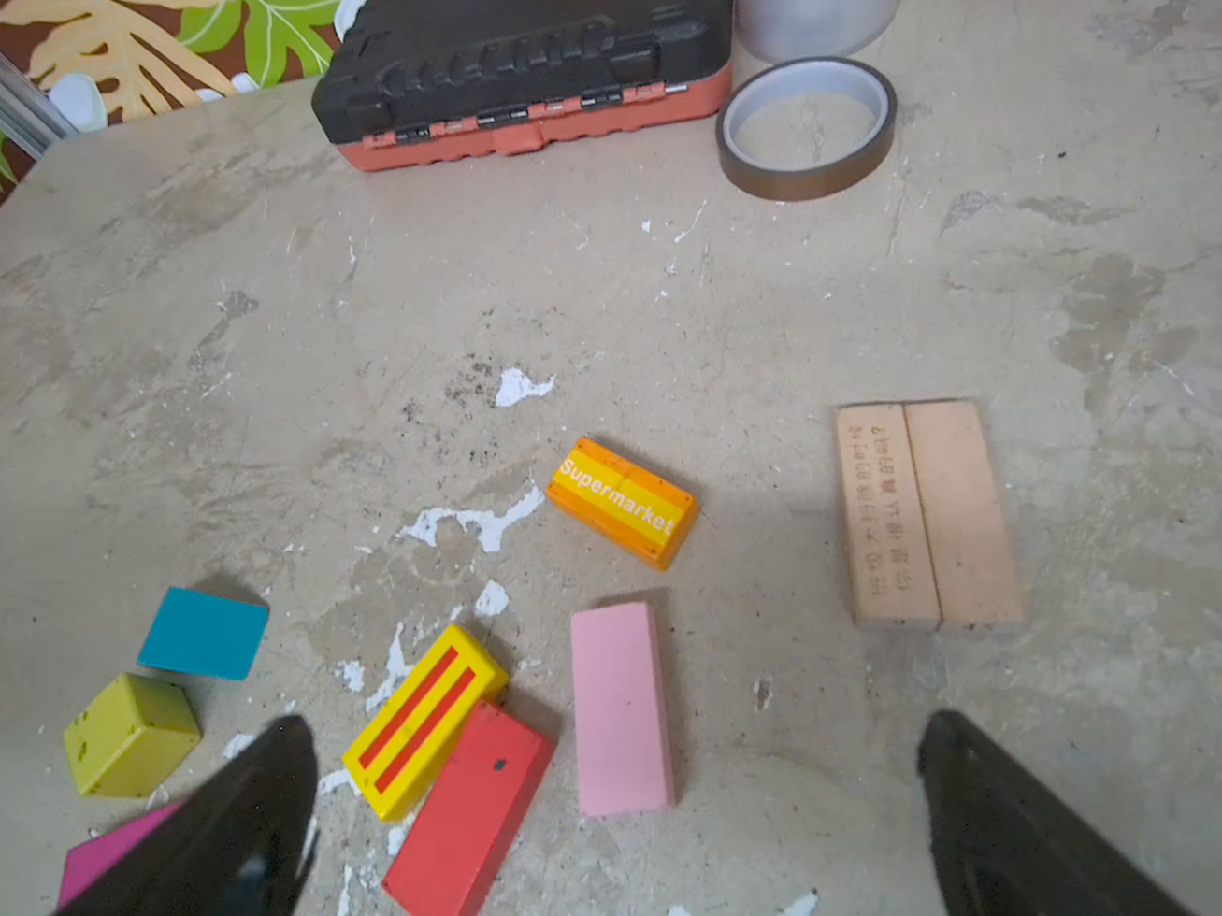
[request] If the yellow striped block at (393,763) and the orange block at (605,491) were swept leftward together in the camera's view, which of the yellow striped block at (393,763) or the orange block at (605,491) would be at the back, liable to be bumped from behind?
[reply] the orange block
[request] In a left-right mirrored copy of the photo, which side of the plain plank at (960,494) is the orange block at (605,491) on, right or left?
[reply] right
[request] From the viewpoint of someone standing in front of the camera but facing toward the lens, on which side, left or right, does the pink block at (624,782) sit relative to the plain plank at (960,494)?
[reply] right
